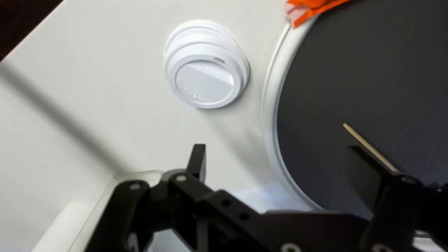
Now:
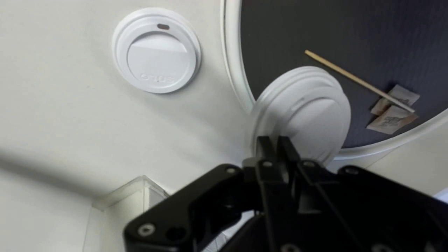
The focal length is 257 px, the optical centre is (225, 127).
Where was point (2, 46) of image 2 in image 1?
[86, 30]
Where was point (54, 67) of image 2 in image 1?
[119, 58]
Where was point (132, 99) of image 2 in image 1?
[174, 105]
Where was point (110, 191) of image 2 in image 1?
[131, 172]
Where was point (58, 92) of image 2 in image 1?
[116, 79]
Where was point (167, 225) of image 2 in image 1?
on the gripper
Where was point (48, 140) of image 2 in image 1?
[96, 112]
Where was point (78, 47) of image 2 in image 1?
[143, 49]
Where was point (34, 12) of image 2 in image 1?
[118, 11]
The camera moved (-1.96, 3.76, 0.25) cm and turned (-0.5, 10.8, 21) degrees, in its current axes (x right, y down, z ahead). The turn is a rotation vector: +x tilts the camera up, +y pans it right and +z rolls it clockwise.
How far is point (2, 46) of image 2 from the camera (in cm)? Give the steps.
Match in image 1: (86, 30)
Lens distortion: small
Without the rotation = (86, 30) rotated by (0.5, -10.8, -21) degrees = (-16, 87)
Parallax in y = 87 - 46 = 41 px
Pixels from centre = 87 - 127 = -40 px
Depth = (focal length · move down - pixels from centre · move ahead) / parallax = (257 · 3.76 - (-40) · 0.25) / 41 = (966.32 - (-10)) / 41 = 976.32 / 41 = 23.8 cm
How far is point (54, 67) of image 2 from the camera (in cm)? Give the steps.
Match in image 1: (119, 58)
Lens distortion: small
Without the rotation = (119, 58) rotated by (0.5, -10.8, -21) degrees = (36, 105)
Parallax in y = 105 - 67 = 38 px
Pixels from centre = 105 - 127 = -22 px
Depth = (focal length · move down - pixels from centre · move ahead) / parallax = (257 · 3.76 - (-22) · 0.25) / 38 = (966.32 - (-5.5)) / 38 = 971.82 / 38 = 25.6 cm
